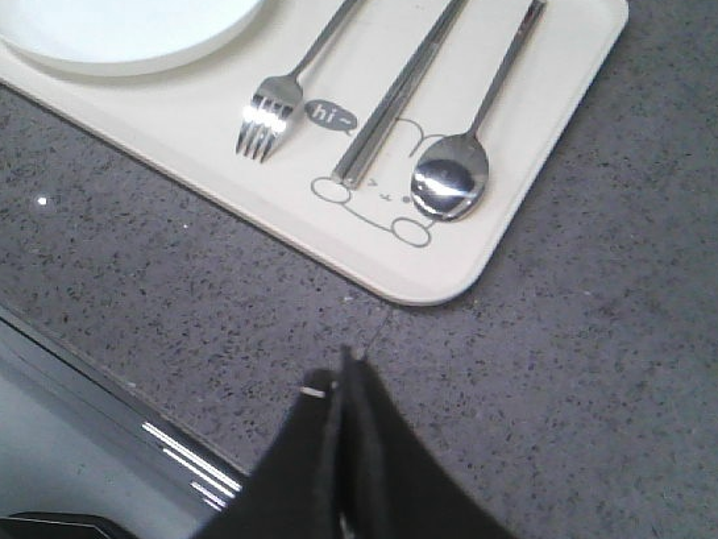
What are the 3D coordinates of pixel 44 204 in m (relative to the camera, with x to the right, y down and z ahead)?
(-0.156, -0.032, 0.317)

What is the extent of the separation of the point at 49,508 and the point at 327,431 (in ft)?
3.65

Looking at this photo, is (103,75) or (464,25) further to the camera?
(464,25)

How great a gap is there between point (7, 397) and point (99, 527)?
0.29 meters

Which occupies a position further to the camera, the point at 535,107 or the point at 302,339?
the point at 535,107

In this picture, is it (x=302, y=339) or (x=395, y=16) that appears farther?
(x=395, y=16)

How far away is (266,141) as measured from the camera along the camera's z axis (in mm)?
341

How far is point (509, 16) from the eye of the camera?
40.0 centimetres

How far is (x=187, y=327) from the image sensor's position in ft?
0.95

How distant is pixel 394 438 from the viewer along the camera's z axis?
0.291 ft

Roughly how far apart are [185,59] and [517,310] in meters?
0.22

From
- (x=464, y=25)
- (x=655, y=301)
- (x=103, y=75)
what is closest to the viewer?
(x=655, y=301)

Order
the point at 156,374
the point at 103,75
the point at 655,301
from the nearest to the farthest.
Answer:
the point at 156,374 < the point at 655,301 < the point at 103,75

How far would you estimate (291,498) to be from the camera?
0.246ft

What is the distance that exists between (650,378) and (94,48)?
0.34 m

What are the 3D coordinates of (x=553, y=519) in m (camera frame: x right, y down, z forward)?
(0.076, 0.097, 0.263)

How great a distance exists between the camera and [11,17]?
373 mm

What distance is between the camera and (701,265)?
32.4cm

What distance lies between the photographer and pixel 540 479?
0.885ft

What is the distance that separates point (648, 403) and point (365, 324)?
0.12 meters

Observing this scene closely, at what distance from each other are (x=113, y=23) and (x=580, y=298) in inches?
11.93

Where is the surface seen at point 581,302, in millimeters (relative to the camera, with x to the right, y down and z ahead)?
(104, 15, 310)

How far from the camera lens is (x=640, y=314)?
1.013 feet
